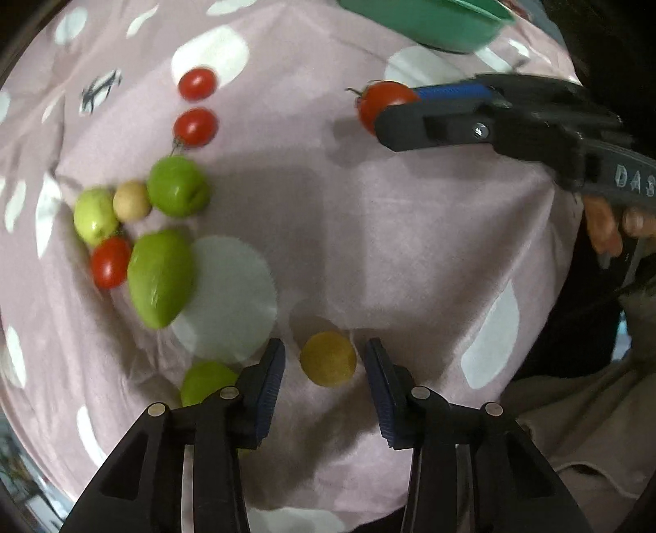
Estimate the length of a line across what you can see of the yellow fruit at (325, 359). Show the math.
Physical span ≈ 2.6 cm
Edges: (302, 370), (354, 347)
Span in pixels = √((354 − 302)² + (370 − 347)²) = 57 px
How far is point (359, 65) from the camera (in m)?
0.13
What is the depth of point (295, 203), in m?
0.13
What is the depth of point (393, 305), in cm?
12.8
